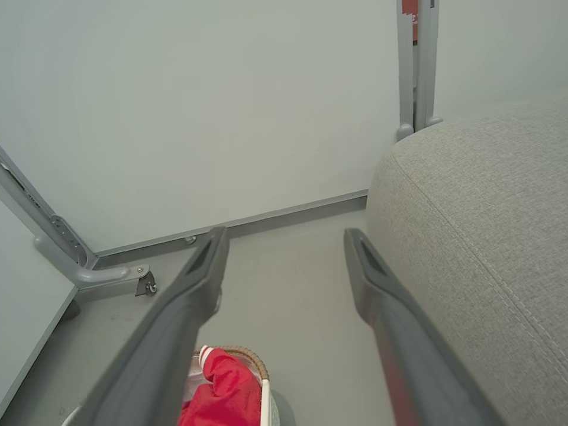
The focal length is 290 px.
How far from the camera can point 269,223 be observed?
92.2 cm

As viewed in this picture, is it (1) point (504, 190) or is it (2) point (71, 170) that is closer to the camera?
(1) point (504, 190)

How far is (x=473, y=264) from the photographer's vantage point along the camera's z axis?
0.854 feet

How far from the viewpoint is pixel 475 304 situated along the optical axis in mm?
247

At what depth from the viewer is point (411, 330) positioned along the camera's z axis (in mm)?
69

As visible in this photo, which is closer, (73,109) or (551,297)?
(551,297)

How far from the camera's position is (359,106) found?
67.7 centimetres

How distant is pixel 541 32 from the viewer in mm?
600

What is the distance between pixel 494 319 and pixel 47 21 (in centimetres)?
83.9

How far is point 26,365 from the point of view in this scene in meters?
0.599

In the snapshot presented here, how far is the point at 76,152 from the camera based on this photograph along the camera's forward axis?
70.0cm

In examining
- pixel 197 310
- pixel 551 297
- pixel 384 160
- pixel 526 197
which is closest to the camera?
pixel 197 310

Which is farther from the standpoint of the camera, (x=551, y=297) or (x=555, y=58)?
(x=555, y=58)

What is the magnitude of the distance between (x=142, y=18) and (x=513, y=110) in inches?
25.69

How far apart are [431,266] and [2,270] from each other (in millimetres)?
822

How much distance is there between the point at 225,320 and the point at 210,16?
649mm

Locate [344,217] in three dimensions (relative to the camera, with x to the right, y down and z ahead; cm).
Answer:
(17.8, 1.4, 86.0)

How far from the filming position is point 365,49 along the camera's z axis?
2.003 feet

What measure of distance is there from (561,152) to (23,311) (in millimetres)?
970

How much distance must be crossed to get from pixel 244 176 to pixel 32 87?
20.13 inches

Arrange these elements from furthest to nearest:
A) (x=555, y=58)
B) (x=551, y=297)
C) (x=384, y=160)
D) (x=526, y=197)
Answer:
(x=555, y=58)
(x=384, y=160)
(x=526, y=197)
(x=551, y=297)

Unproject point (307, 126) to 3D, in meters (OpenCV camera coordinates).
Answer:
(0.057, -0.206, 0.699)

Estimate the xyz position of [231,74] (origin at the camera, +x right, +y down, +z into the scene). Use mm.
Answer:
(-115, -299, 623)
